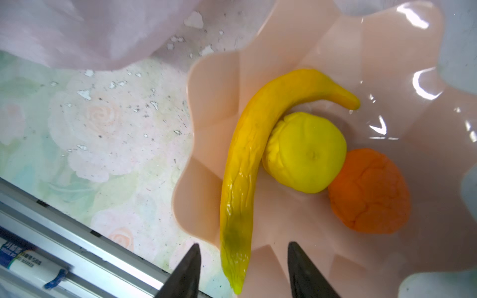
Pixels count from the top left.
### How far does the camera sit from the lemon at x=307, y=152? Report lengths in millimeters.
I'd say 125 mm.

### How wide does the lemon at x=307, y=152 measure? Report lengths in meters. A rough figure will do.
Probably around 0.06 m.

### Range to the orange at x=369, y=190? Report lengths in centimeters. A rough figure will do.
About 13 cm.

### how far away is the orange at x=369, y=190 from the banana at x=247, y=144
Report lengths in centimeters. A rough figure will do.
Close to 10 cm.

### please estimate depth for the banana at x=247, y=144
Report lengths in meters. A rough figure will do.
The camera is 0.12 m from the banana at x=247, y=144.

